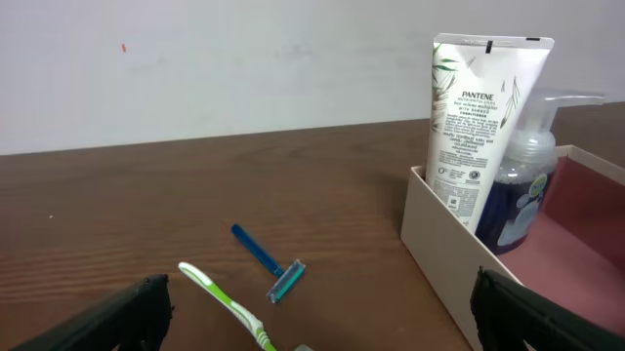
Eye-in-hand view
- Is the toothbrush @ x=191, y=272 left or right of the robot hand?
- Left
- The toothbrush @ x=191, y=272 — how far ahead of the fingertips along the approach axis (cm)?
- 16.3 cm
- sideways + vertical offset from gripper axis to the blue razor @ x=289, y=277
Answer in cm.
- Left: 2.5 cm / down: 14.8 cm
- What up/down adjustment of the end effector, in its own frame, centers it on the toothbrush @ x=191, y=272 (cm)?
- Down: 14.7 cm
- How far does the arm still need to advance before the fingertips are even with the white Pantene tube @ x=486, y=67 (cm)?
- 16.6 cm
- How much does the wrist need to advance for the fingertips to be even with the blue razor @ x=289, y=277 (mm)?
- 159 mm
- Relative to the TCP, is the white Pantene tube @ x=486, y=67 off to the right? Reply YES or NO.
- YES
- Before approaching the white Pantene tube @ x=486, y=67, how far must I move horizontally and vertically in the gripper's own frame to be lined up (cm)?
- Right: 12.3 cm / up: 4.3 cm
